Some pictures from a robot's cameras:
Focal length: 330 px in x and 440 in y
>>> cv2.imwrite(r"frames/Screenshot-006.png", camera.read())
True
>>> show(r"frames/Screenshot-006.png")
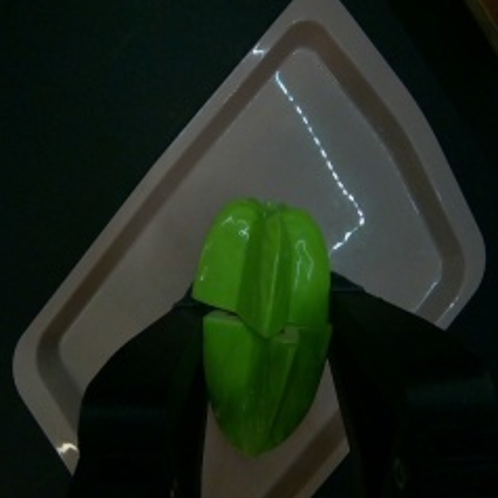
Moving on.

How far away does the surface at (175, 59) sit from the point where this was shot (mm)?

160 millimetres

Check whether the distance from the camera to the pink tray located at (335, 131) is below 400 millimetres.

yep

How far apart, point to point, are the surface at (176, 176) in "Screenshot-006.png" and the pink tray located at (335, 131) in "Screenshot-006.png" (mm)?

81 millimetres

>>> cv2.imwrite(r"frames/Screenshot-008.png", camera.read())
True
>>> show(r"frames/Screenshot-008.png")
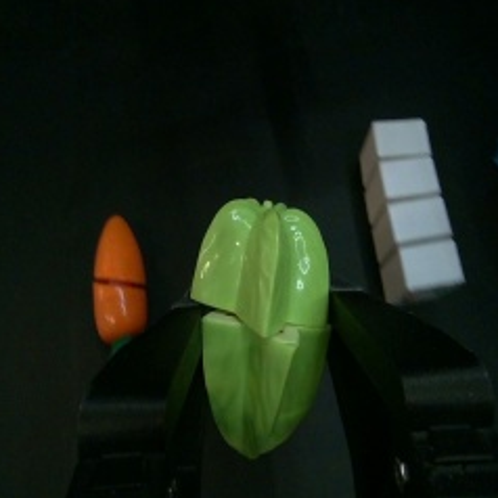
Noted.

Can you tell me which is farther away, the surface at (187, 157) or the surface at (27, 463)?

the surface at (187, 157)

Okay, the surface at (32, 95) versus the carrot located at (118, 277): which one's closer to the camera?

the carrot located at (118, 277)

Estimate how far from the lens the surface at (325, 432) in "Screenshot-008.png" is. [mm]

215 millimetres

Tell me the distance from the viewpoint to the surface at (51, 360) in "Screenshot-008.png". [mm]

225 millimetres

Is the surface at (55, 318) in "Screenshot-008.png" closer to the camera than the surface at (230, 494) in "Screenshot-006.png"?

nope

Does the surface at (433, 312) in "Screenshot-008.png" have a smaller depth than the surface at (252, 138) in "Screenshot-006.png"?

nope

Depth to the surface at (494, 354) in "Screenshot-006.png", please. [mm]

174 millimetres

